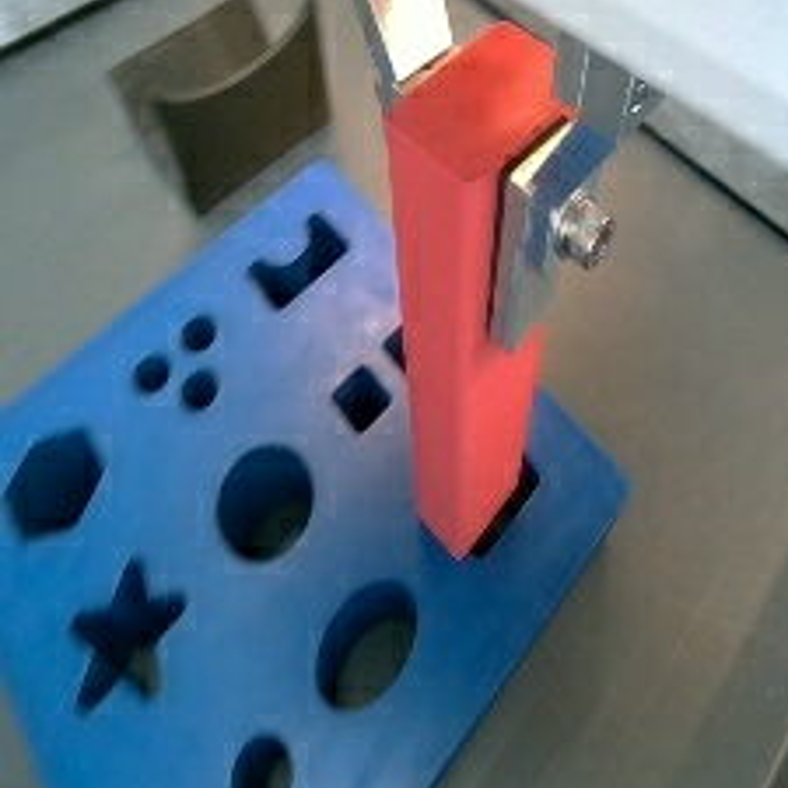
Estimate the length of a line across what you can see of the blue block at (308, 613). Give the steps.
Real span ≈ 22.6 cm
Edge pixels: (71, 363), (447, 759)
Span in pixels = √((447 - 71)² + (759 - 363)²) = 546 px
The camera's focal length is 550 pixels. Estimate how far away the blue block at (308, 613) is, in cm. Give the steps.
Depth = focal length × real span / span in pixels = 550 × 22.6 / 546 = 22.8 cm
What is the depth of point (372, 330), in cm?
27.9
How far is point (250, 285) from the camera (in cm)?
29.1
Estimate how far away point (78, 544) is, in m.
0.23
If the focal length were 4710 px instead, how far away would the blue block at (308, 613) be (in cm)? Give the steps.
Depth = focal length × real span / span in pixels = 4710 × 22.6 / 546 = 195.0 cm
